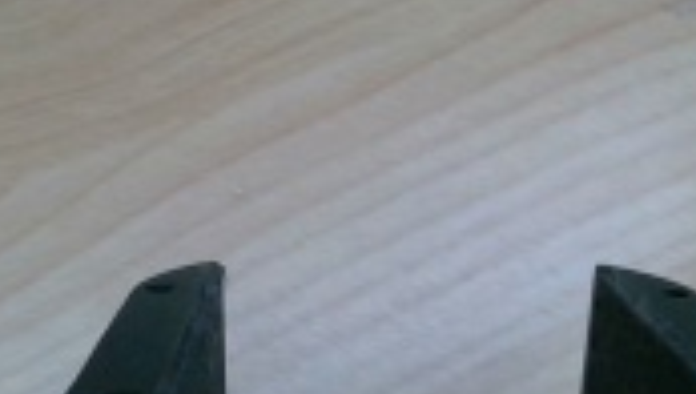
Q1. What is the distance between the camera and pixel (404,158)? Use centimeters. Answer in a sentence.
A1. It's 16.7 centimeters away.

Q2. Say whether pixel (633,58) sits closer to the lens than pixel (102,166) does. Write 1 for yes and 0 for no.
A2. 0

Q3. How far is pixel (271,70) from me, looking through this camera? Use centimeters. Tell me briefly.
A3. Depth: 17.8 centimeters.

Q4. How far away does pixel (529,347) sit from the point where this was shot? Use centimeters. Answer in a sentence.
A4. It's 14.5 centimeters away.

